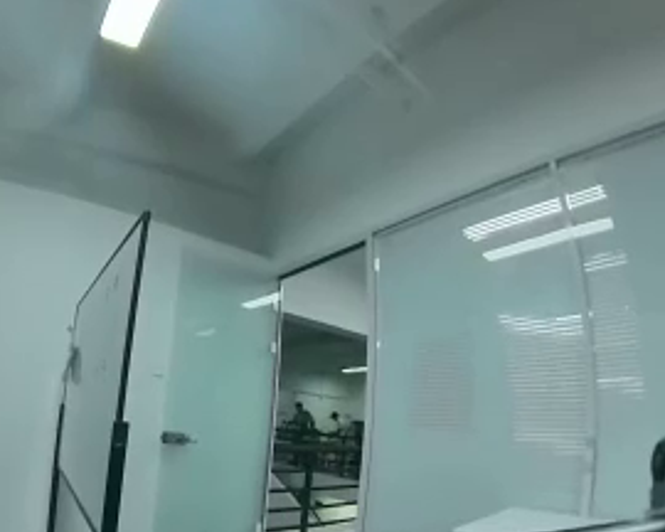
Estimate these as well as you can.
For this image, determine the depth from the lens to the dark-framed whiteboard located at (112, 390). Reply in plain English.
I'd say 2.5 feet.

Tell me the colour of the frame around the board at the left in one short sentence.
The frame is black.

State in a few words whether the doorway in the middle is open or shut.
It is open

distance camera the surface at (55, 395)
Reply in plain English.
Roughly 5.5 feet from the viewpoint.

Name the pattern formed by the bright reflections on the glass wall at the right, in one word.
Stripes

